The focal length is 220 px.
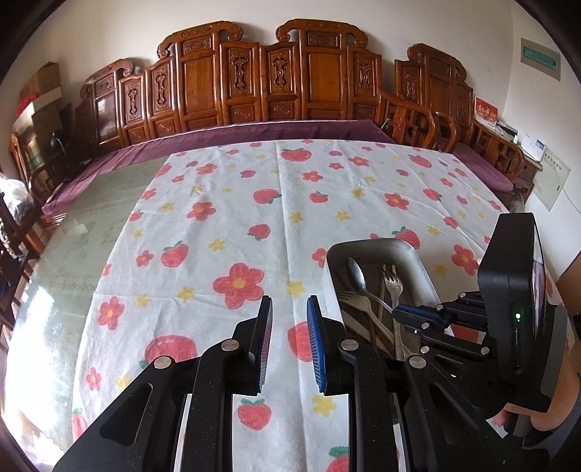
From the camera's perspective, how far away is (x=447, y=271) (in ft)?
0.98

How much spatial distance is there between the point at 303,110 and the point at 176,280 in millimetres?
1163

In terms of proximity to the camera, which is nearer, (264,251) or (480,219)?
(264,251)

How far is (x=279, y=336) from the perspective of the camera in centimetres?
24.4

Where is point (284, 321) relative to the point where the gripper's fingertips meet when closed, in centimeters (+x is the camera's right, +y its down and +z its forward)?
(-0.6, 5.4, 12.6)

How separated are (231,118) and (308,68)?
528 mm

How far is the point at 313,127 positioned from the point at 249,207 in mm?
822

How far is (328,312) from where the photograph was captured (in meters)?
0.24

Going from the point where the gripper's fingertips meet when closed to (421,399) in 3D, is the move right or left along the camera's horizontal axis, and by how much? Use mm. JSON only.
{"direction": "right", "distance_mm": 39}

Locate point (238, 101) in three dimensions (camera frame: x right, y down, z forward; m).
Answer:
(-0.288, -0.811, 1.026)

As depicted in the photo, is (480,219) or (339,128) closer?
(480,219)

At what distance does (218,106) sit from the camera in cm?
103.0

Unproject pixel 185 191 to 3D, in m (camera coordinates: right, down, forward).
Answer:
(-0.229, -0.122, 0.442)

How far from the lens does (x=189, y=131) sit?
3.466 ft

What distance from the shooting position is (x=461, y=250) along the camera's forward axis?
32.9 centimetres

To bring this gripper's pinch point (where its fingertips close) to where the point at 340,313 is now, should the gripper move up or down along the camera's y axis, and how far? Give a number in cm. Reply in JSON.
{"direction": "down", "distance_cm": 2.9}

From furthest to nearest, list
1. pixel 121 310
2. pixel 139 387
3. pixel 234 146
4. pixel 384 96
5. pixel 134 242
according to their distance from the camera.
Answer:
pixel 384 96, pixel 234 146, pixel 134 242, pixel 121 310, pixel 139 387

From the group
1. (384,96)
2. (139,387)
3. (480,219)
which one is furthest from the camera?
(384,96)

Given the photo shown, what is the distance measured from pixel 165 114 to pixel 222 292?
1297 millimetres

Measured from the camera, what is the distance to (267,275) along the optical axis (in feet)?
0.99

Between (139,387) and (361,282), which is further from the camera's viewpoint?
(361,282)

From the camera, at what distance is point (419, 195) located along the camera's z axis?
43.6 cm

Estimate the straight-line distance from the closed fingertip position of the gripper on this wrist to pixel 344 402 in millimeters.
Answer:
154

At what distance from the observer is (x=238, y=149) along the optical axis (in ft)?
1.90

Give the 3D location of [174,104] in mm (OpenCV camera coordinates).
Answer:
(-680, -834, 982)

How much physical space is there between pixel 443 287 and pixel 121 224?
617 millimetres

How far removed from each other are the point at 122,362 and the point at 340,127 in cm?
120.0
